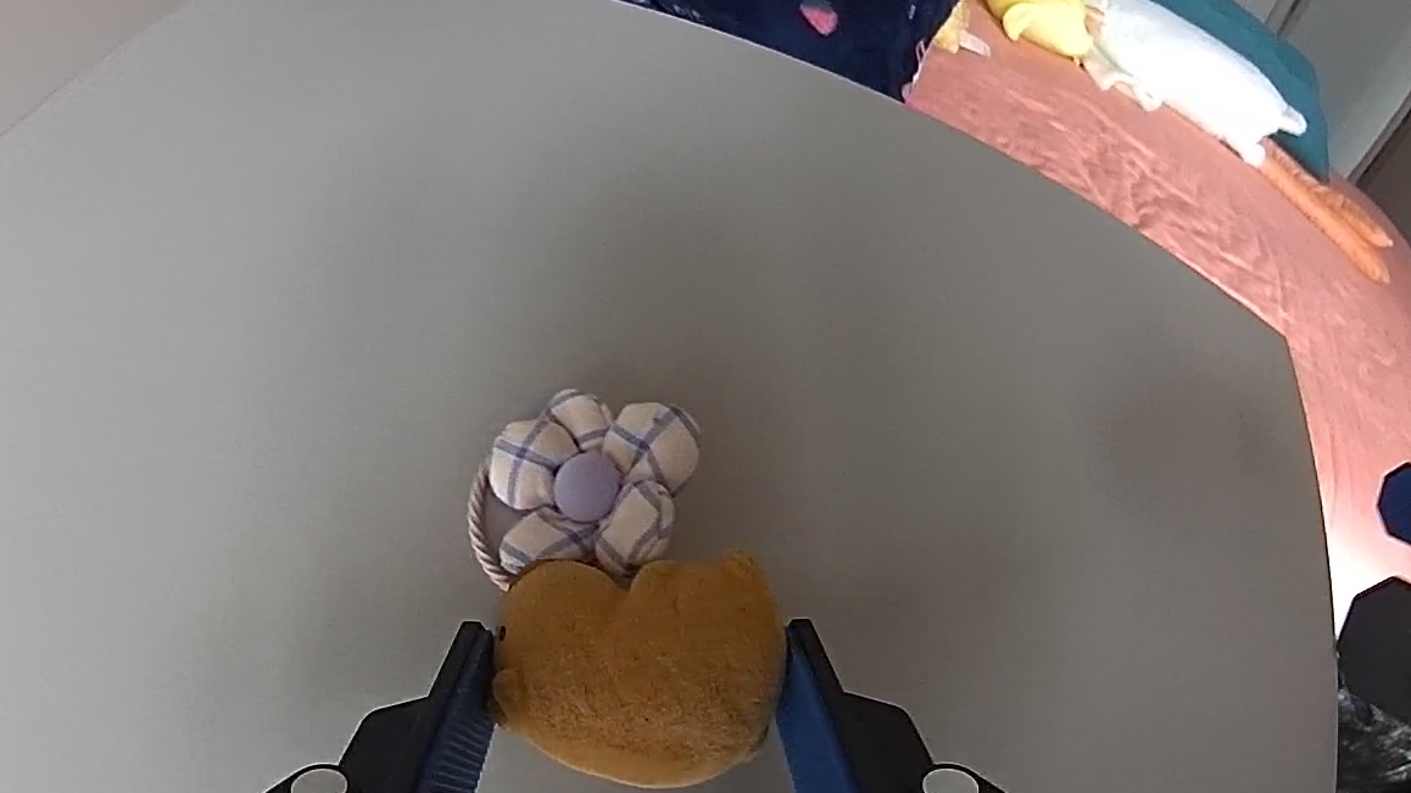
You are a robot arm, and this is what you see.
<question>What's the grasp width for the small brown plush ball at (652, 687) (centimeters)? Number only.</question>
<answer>4.3</answer>
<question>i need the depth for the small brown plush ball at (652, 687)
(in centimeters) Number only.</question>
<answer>10.3</answer>
